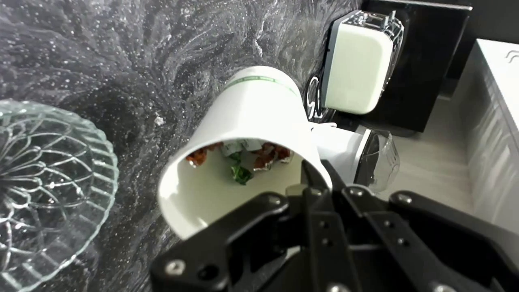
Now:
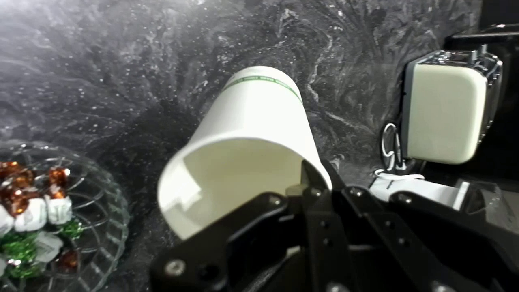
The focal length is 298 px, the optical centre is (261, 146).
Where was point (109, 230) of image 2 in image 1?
[94, 185]
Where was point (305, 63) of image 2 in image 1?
[254, 19]
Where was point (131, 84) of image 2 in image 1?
[101, 37]
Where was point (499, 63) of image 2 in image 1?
[402, 28]
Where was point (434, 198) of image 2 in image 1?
[344, 143]
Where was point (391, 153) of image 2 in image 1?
[313, 103]
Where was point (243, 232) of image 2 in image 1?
on the gripper
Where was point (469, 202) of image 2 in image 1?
[369, 146]
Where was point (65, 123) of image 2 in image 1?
[37, 78]
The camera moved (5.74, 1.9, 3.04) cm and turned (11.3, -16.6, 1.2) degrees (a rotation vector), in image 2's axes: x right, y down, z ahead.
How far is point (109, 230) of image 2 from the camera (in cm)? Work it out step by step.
In image 1: (94, 185)
Lens distortion: small
Corrected for the turn = (94, 185) rotated by (-11.3, 16.6, -1.2) degrees = (191, 242)
Parallax in x = 191 − 109 = 82 px
Pixels from centre = 191 − 261 = -70 px
Depth = (focal length × move right − pixels from centre × move ahead) ÷ parallax = (298 × 5.74 − (-70) × 3.04) ÷ 82 = (1710.52 − (-212.8)) ÷ 82 = 1923.32 ÷ 82 = 23.5 cm
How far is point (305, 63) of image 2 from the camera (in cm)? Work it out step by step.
In image 1: (254, 19)
Lens distortion: small
Corrected for the turn = (254, 19) rotated by (-11.3, 16.6, -1.2) degrees = (338, 80)
Parallax in x = 338 − 305 = 33 px
Pixels from centre = 338 − 261 = 77 px
Depth = (focal length × move right − pixels from centre × move ahead) ÷ parallax = (298 × 5.74 − 77 × 3.04) ÷ 33 = (1710.52 − 234.08) ÷ 33 = 1476.44 ÷ 33 = 44.7 cm
